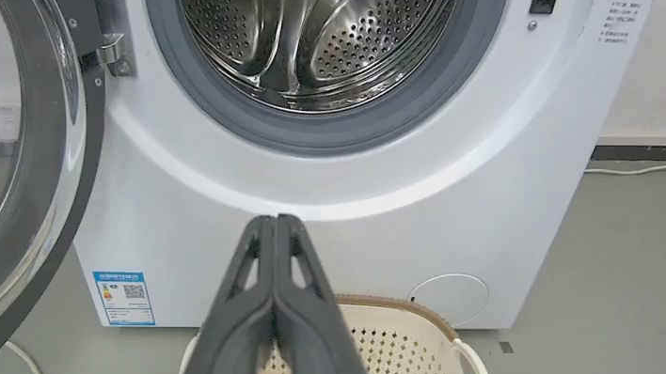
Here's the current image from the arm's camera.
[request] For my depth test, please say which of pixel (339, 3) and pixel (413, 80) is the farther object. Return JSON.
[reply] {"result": "pixel (339, 3)"}
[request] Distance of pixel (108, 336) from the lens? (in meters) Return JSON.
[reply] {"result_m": 0.658}
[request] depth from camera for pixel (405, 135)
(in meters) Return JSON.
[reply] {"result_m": 0.524}
